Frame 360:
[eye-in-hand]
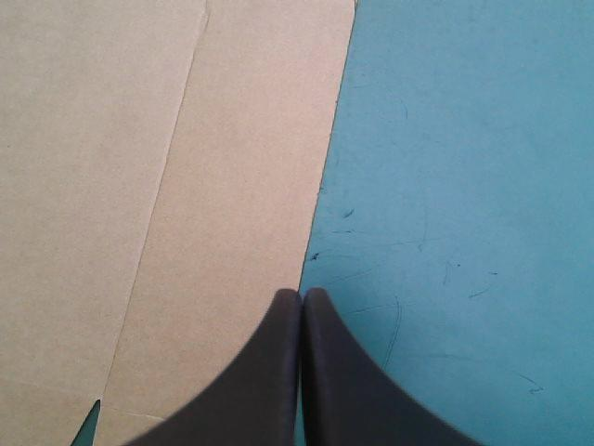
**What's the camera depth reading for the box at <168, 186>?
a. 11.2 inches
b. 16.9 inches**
a

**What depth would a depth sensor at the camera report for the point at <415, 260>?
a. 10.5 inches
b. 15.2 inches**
a

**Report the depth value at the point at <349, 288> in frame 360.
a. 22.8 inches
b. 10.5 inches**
b

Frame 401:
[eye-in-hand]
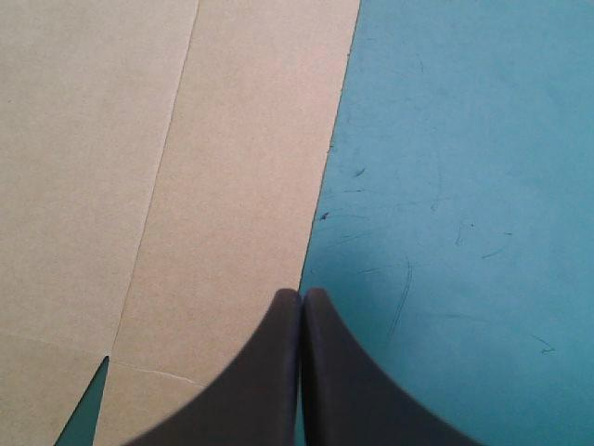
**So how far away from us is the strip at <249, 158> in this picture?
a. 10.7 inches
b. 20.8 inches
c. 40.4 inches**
a

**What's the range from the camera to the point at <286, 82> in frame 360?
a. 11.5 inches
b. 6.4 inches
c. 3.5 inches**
a

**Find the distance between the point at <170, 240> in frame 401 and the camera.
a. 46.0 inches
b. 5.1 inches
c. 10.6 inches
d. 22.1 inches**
c

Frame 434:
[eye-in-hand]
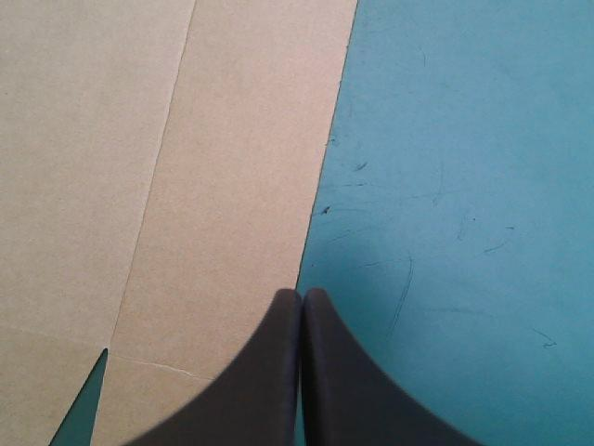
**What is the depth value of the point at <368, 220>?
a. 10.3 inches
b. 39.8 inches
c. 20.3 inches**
a

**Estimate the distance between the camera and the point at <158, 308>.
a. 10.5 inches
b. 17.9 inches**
a

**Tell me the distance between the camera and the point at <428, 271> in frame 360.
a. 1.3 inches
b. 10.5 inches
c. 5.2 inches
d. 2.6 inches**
b

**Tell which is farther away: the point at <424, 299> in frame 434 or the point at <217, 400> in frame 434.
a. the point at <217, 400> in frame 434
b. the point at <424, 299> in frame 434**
b

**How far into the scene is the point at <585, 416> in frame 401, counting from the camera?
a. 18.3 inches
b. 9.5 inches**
b

